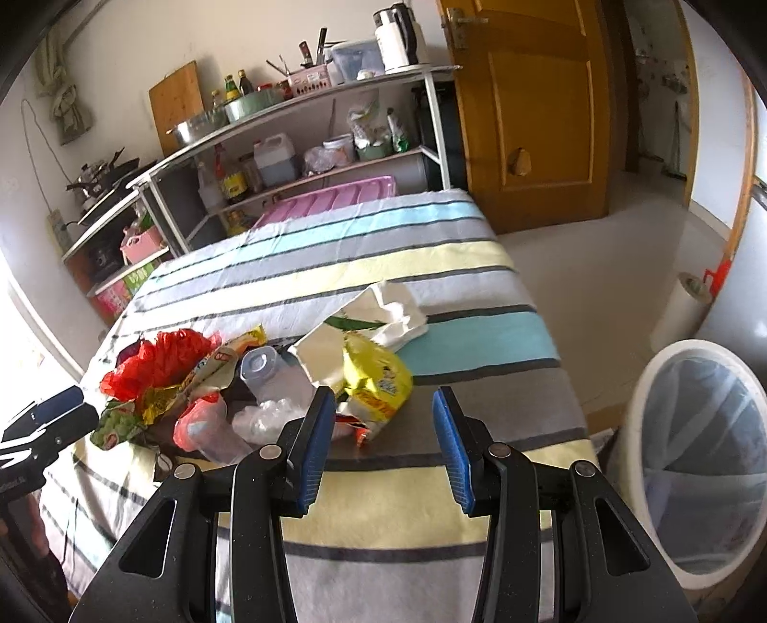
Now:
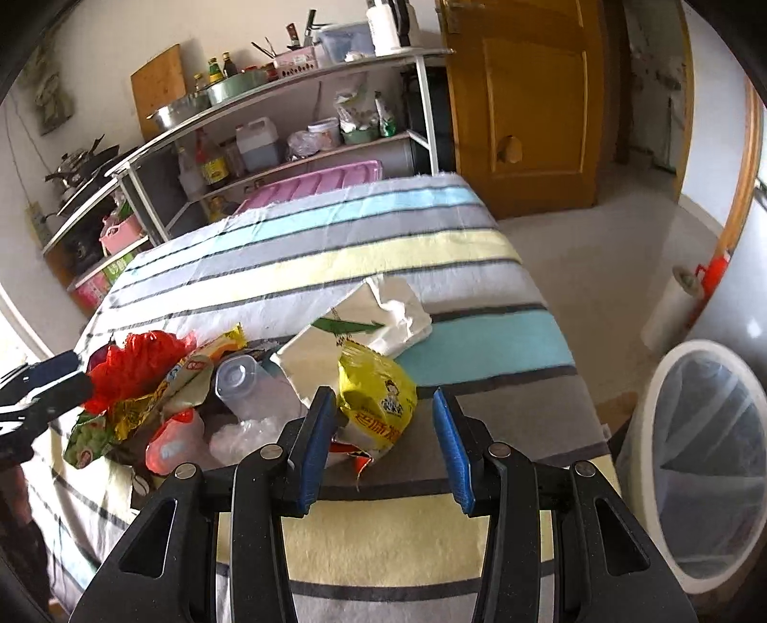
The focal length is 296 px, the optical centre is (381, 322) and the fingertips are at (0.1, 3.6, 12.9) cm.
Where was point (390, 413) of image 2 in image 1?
[385, 391]
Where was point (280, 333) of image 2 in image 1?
[297, 332]
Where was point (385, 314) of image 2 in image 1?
[386, 313]
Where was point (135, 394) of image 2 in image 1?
[164, 384]
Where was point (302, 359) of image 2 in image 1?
[315, 350]
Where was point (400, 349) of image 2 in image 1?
[398, 342]
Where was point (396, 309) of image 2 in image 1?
[395, 309]
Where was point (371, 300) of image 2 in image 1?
[374, 302]
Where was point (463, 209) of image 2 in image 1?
[464, 222]
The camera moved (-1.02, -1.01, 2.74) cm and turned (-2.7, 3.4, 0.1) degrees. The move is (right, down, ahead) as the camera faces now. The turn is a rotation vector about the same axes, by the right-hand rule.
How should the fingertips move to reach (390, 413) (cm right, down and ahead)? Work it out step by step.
Same point in image 1: (385, 391)
Lens distortion: small
Without the rotation = (385, 391) rotated by (2.7, -3.4, -0.1) degrees = (368, 377)
Shift in y = 377 - 413 = -36 px
Pixels from centre = 377 - 322 = 55 px
Depth = (focal length * move down - pixels from centre * move ahead) / shift = (296 * (-1.01) - 55 * 2.74) / (-36) = (-298.96 - 150.7) / (-36) = -449.66 / (-36) = 12.5 cm
Right of the camera ≈ 0.4 cm
Down from the camera ≈ 4.0 cm
From the fingertips = (right, down, depth) - fingertips = (0.4, 4.0, 12.5) - (0.1, 3.6, 12.9) = (0.3, 0.4, -0.4) cm
Would closing now pinch that exact spot? yes
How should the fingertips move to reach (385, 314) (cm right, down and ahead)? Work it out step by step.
Same point in image 1: (386, 313)
Lens distortion: small
Without the rotation = (386, 313) rotated by (2.7, -3.4, -0.1) degrees = (368, 299)
Shift in x = 368 - 385 = -17 px
Pixels from centre = 368 - 381 = -13 px
Depth = (focal length * move right - pixels from centre * move ahead) / shift = (296 * (-1.02) - (-13) * 2.74) / (-17) = (-301.92 - (-35.62)) / (-17) = -266.3 / (-17) = 15.7 cm
Right of the camera = (x - centre x) * depth / focal length = (385 - 381) * 15.7 / 296 = 0.2 cm
Down from the camera = (y - centre y) * depth / focal length = (314 - 322) * 15.7 / 296 = -0.4 cm
From the fingertips = (right, down, depth) - fingertips = (0.2, -0.4, 15.7) - (0.1, 3.6, 12.9) = (0.1, -4.0, 2.8) cm
Would closing now pinch that exact spot? no
